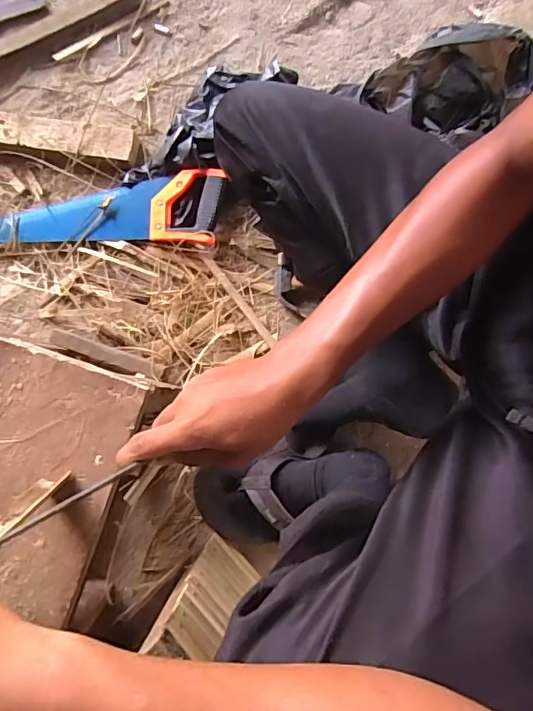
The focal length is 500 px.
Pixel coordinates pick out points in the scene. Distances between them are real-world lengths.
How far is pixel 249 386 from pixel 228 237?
450 millimetres

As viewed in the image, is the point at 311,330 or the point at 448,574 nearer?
the point at 448,574

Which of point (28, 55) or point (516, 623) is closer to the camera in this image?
point (516, 623)

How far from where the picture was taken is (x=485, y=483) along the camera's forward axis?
399 millimetres

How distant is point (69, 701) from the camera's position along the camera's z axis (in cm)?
24.3

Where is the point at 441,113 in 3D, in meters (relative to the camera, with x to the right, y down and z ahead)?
(0.281, -0.395, 0.756)

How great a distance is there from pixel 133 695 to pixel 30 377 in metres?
0.38

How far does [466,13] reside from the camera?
0.82 m

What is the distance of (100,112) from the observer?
803 mm

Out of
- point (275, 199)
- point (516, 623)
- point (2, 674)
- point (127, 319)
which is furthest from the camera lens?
point (127, 319)

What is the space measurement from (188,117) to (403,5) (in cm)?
45.1

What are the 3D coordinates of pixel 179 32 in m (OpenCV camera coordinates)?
(-0.154, -0.577, 0.817)

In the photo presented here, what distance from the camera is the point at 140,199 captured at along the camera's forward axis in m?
0.77

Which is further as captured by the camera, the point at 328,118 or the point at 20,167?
the point at 20,167

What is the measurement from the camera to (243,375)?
15.64 inches

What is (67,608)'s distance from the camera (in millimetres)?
526

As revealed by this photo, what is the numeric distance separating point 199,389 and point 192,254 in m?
0.43

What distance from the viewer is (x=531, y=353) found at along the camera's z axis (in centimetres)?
39.5

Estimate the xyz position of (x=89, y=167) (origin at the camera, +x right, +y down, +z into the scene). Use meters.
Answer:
(-0.287, -0.312, 0.778)

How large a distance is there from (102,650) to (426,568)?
0.683ft

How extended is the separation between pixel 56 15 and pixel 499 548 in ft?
3.29

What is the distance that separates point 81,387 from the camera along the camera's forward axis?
21.32 inches

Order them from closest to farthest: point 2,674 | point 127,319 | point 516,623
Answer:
point 2,674 → point 516,623 → point 127,319
